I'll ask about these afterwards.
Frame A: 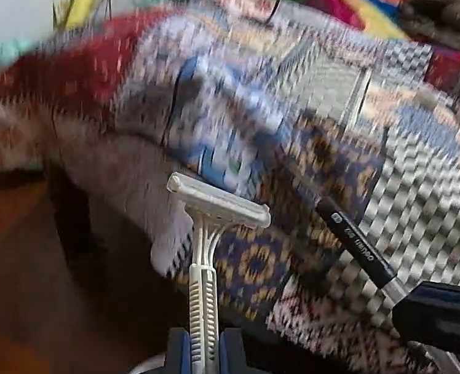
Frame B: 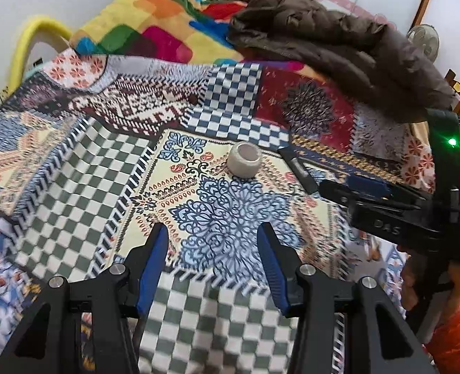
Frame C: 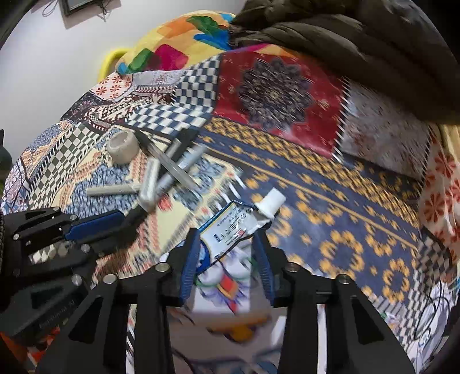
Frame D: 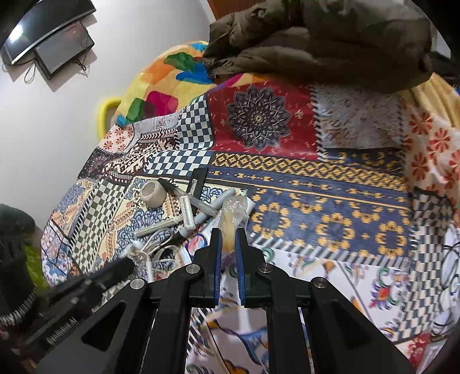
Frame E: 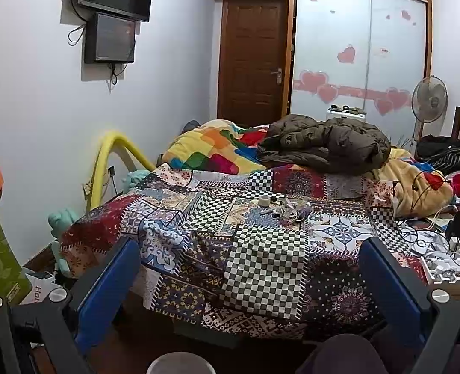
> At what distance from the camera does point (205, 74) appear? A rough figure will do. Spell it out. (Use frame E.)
Two thousand nine hundred ninety millimetres
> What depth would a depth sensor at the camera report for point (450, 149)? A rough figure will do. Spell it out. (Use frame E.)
One thousand two hundred forty-eight millimetres
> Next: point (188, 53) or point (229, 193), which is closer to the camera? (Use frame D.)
Point (229, 193)
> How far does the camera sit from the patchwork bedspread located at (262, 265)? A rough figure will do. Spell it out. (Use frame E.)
Six hundred thirty-five millimetres
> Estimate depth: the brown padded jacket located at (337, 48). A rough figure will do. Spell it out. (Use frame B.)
Three hundred thirty-one millimetres
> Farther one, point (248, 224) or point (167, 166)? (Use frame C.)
Point (167, 166)
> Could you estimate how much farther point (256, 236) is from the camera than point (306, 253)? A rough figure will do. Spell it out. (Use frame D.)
Twenty-nine millimetres
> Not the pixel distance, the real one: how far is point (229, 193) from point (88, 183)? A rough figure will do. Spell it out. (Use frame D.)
Four hundred thirty-six millimetres
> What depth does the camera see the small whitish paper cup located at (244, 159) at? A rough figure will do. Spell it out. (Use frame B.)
Two hundred thirty-two millimetres
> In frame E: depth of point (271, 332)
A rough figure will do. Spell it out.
Five hundred seventy millimetres
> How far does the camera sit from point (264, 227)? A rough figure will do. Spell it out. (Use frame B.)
One hundred eight millimetres
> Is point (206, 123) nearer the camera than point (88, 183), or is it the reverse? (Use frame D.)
Point (206, 123)
